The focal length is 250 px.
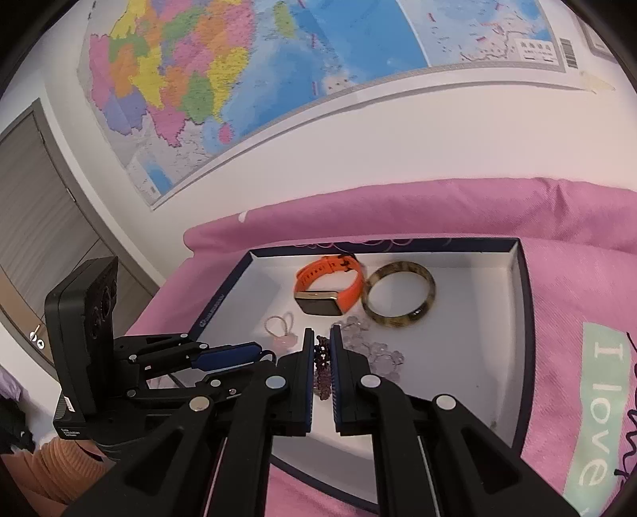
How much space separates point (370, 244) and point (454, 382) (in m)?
0.133

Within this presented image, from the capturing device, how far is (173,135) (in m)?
0.327

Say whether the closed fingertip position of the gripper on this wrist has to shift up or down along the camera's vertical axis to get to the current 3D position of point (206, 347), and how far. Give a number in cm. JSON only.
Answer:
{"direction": "down", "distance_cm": 2.3}

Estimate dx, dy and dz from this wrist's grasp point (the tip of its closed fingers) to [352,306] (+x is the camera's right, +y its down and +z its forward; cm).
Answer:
(2.6, -1.0, 7.4)

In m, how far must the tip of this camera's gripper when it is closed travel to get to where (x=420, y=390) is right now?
0.072

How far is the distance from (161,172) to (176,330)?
0.371 meters

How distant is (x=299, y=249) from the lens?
0.262 metres

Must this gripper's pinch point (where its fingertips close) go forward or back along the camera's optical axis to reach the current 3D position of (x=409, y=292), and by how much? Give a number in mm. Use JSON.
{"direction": "forward", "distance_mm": 59}

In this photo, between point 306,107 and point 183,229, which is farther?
point 183,229

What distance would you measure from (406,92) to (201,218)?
0.487 metres

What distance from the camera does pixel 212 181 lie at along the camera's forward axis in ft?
1.265

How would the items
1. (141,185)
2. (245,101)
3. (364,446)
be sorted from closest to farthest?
(364,446)
(245,101)
(141,185)

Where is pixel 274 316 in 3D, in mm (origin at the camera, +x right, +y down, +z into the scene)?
(-45, 42, 239)

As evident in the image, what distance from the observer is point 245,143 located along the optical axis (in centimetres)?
29.0

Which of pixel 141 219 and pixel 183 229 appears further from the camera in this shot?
pixel 141 219

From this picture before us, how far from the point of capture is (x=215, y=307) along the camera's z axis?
267 millimetres

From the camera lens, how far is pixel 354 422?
2.47 inches

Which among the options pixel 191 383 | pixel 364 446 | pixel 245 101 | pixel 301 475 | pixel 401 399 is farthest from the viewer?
pixel 245 101

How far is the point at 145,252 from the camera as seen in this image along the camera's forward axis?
1.072 metres

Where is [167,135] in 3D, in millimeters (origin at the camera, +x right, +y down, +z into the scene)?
(-285, -261, 334)

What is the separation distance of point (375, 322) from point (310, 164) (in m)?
0.205

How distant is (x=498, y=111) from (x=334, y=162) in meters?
0.191

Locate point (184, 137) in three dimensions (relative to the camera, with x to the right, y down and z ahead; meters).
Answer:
(-0.232, -0.237, 0.321)

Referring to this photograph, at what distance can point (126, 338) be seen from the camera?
0.525ft

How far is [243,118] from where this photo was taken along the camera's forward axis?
25.9cm

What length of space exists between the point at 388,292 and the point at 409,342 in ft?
0.169

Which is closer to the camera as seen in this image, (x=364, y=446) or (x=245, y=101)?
(x=364, y=446)
